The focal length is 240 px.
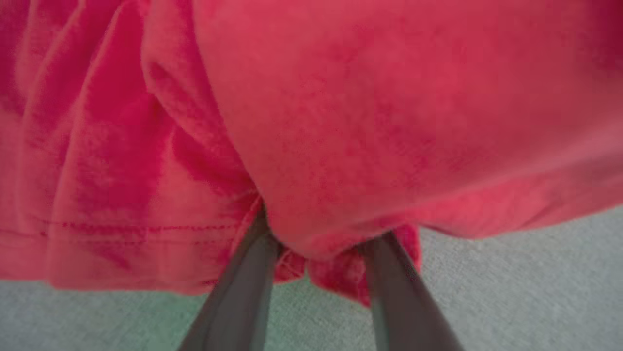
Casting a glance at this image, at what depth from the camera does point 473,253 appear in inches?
3.51

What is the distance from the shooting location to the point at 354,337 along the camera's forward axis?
3.35 inches

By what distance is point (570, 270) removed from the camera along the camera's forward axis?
0.09 meters

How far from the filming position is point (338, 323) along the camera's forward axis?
8.6cm

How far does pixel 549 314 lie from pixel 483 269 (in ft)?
0.12

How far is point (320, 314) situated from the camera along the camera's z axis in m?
0.09

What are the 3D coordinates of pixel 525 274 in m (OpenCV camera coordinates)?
(0.085, 0.043, 0.090)

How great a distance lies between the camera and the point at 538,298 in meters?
0.09

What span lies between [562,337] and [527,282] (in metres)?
0.03

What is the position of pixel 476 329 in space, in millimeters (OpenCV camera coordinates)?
(63, 62, 86)

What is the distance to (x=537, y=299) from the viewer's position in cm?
8.9

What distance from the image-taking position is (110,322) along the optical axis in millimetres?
82

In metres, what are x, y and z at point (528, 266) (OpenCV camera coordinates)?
(0.087, 0.041, 0.090)

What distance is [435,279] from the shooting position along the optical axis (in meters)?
0.09
